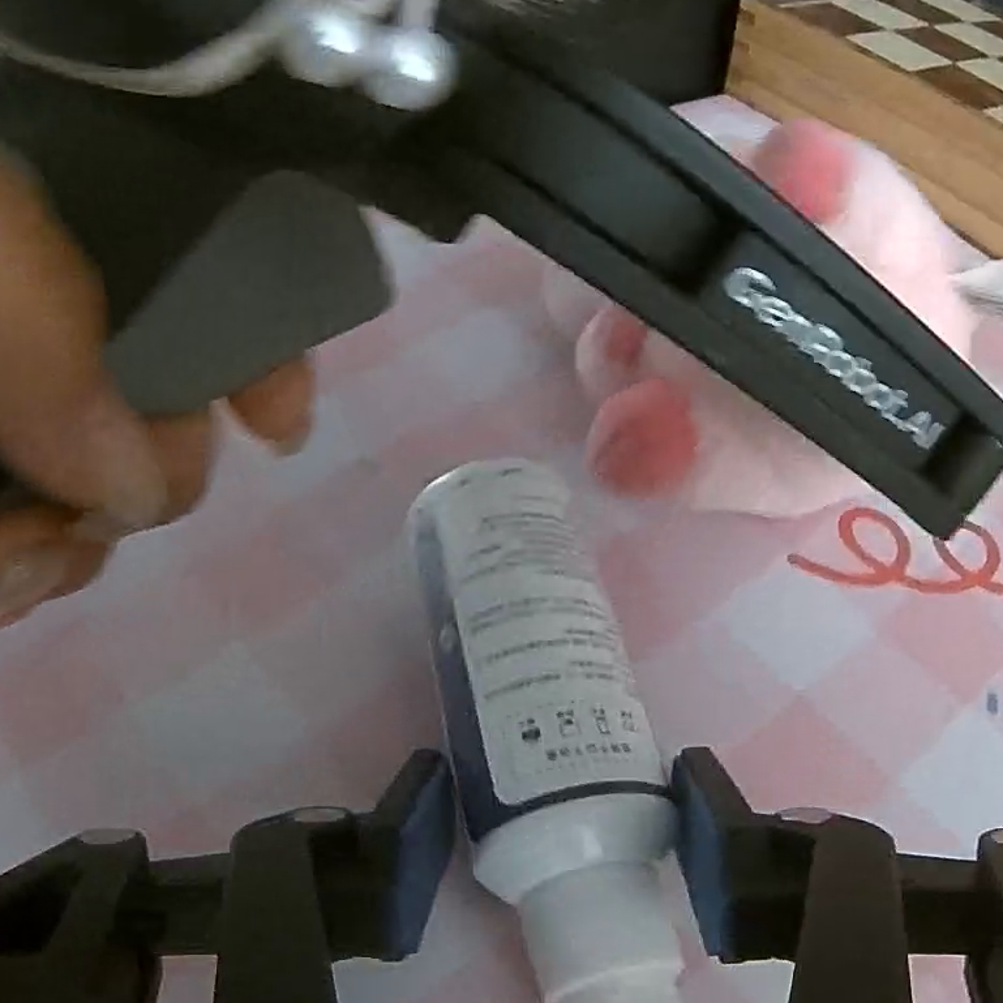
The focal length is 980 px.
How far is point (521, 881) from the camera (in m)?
0.114
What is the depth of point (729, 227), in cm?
9.8
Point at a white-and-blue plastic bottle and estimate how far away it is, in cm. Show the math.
Location: (549, 682)
Endpoints: (452, 776), (652, 730)
Span in the image = sqrt((652 - 452)^2 + (776 - 730)^2) = 205 px
Real span ≈ 2.7 cm
Distance = focal length * real span / span in the image = 980 * 2.7 / 205 = 12.9 cm
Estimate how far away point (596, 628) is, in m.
0.137
